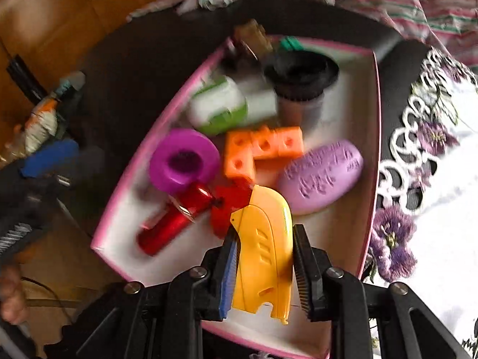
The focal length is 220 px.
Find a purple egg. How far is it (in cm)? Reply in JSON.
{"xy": [319, 177], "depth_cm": 14.4}
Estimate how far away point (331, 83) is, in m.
0.139
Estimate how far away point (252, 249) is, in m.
0.102
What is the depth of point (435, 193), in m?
0.157
